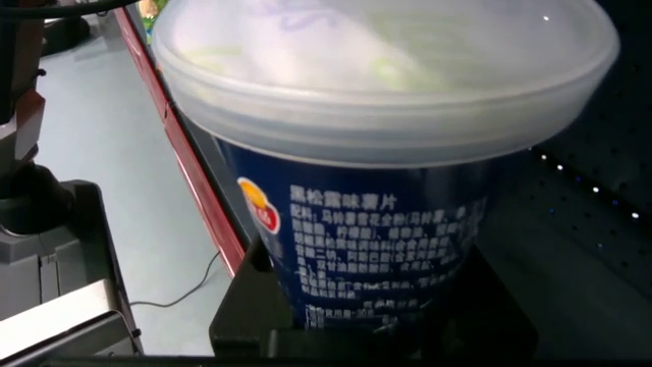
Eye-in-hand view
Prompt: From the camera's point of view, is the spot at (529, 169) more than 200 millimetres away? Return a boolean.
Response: True

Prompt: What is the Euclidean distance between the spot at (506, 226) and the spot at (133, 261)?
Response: 1384 millimetres.

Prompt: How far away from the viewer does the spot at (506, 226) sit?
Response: 361 millimetres.

